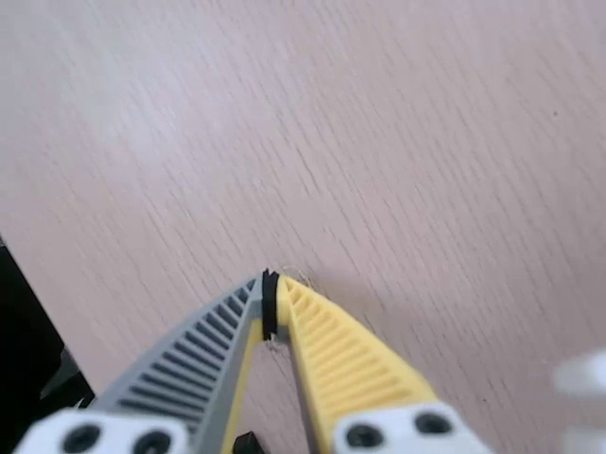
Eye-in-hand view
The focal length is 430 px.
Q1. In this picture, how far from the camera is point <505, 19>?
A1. Depth: 12.2 cm.

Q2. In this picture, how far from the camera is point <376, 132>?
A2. Depth: 13.0 cm.

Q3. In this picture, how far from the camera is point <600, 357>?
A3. Depth: 13.3 cm.

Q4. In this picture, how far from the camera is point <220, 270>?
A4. Depth: 14.3 cm.

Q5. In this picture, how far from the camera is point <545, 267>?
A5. Depth: 13.1 cm.

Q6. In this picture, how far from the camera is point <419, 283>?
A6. Depth: 13.6 cm.

